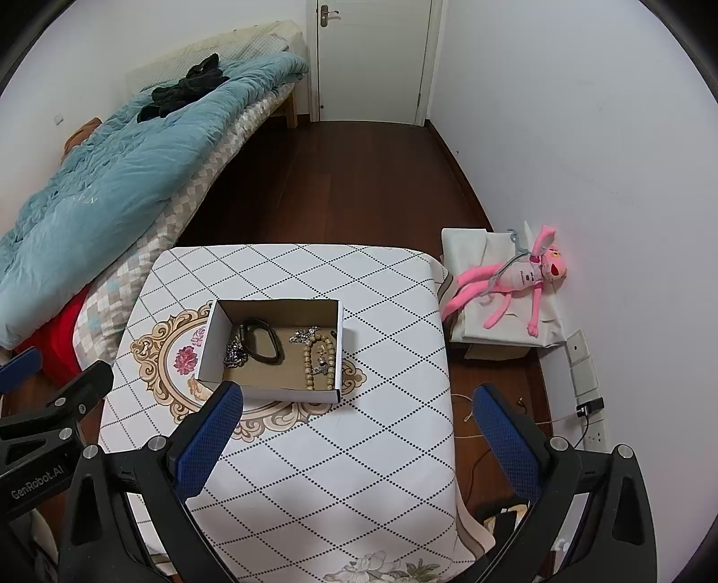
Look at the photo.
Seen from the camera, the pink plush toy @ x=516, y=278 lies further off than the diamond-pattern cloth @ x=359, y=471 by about 41.1 cm.
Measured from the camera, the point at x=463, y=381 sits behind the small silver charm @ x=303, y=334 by 40.7 cm.
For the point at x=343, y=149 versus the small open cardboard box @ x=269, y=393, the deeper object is the point at x=343, y=149.
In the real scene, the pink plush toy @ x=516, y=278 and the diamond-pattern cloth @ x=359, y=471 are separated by 68.2 cm, point to point.
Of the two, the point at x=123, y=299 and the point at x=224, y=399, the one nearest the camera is the point at x=224, y=399.
